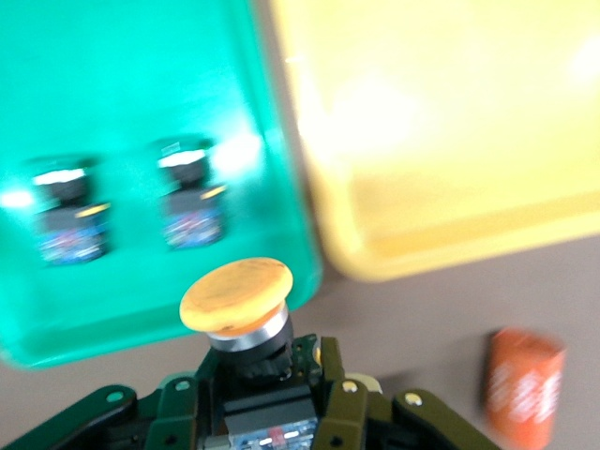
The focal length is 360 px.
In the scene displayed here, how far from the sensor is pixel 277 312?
12.5cm

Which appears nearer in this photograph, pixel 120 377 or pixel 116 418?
pixel 116 418

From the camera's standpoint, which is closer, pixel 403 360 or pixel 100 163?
pixel 100 163

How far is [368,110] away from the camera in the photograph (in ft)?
0.890

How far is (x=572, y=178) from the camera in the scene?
0.283 m

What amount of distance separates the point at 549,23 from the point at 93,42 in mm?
333

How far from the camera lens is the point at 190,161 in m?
0.256

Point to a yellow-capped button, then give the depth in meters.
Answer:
[237, 305], 0.119 meters

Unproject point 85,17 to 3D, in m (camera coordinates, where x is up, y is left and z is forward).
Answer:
(0.152, 0.157, 0.261)

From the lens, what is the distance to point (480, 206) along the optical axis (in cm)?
28.6

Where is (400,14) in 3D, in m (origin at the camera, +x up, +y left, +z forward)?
(0.153, -0.071, 0.259)

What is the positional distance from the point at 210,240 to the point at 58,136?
0.145 meters

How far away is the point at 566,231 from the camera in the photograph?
0.872ft

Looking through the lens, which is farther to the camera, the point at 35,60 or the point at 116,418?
the point at 35,60

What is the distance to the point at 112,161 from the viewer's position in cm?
27.9

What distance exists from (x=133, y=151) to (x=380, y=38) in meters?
0.203

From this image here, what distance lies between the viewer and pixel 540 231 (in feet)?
0.875

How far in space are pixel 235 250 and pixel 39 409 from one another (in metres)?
0.226
